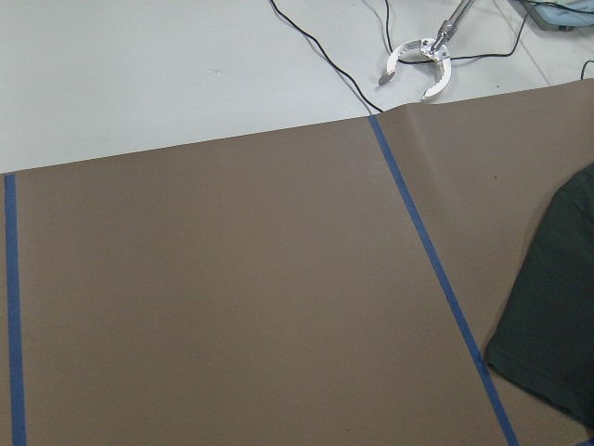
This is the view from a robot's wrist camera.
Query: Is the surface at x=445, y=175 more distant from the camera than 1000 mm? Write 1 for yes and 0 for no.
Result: 0
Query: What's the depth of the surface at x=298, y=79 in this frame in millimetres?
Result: 678 mm
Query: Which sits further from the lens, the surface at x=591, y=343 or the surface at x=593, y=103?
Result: the surface at x=593, y=103
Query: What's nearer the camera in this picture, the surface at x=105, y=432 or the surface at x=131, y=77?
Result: the surface at x=105, y=432
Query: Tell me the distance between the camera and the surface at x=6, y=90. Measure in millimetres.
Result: 592 mm
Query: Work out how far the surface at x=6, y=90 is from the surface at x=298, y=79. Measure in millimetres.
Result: 414 mm
